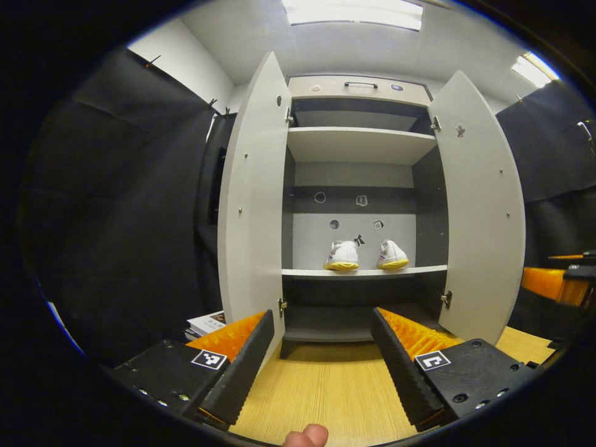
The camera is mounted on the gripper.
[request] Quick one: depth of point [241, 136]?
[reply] 27.0 cm
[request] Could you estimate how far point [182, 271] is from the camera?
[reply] 79.3 cm
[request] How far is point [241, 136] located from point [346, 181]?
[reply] 53.4 cm
